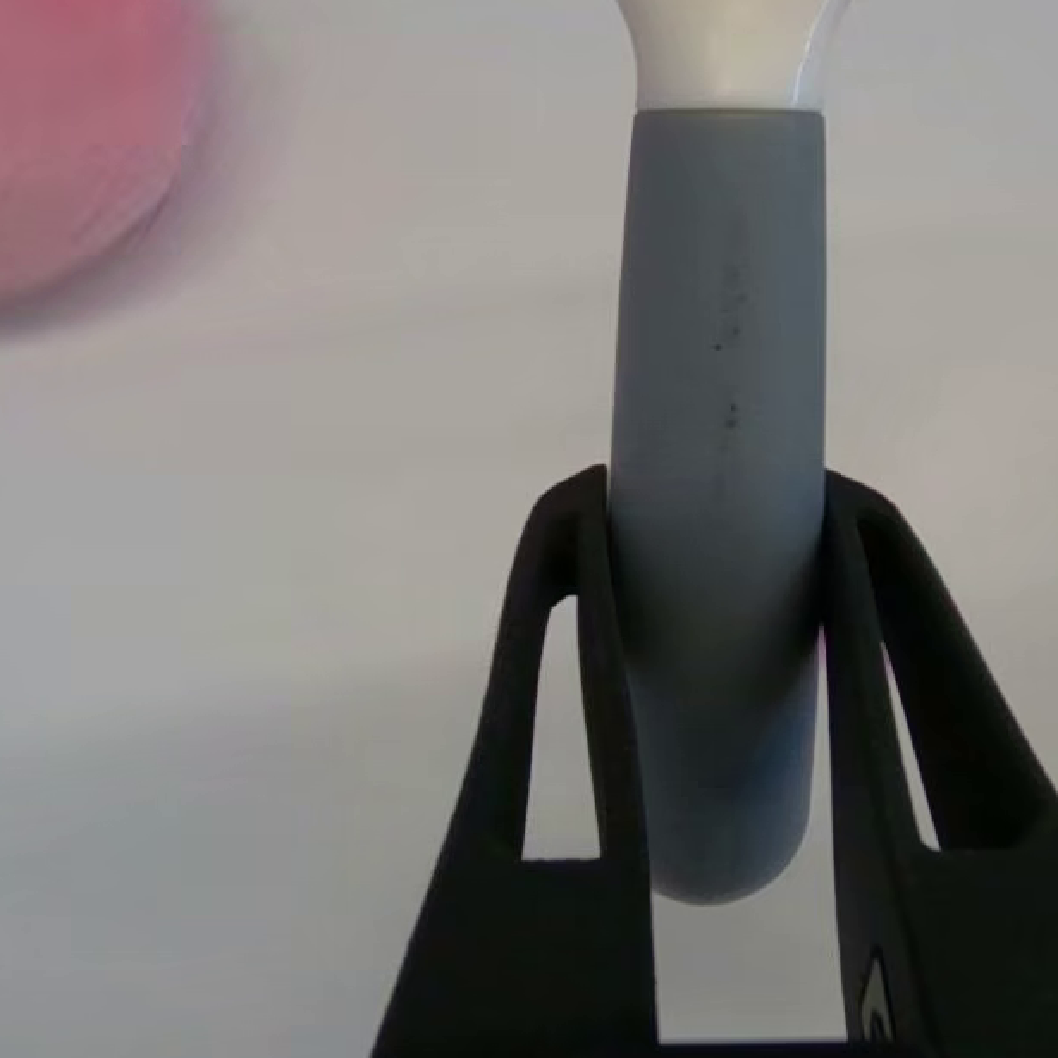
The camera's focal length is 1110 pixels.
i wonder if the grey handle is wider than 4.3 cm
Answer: no
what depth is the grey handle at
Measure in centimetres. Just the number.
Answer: 10.8
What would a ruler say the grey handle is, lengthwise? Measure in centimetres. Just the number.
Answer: 8.6
